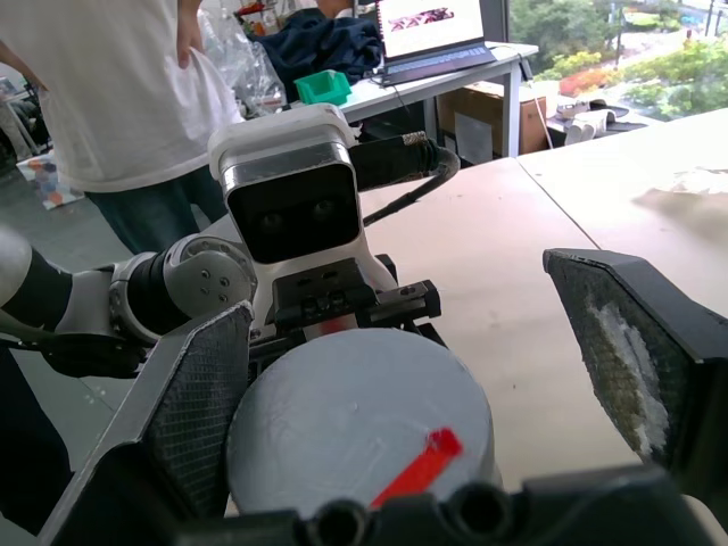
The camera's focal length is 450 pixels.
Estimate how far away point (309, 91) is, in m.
1.301
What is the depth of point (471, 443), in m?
0.075
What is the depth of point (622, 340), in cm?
7.3
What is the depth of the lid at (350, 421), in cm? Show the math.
Real size ≈ 4.8 cm
Opposite edges: (227, 438), (488, 403)
Size in the image = √((488 - 227)² + (438 - 403)²) = 263 px
Distance from the camera = focal length × real size / size in the image = 450 × 4.8 / 263 = 8.2 cm
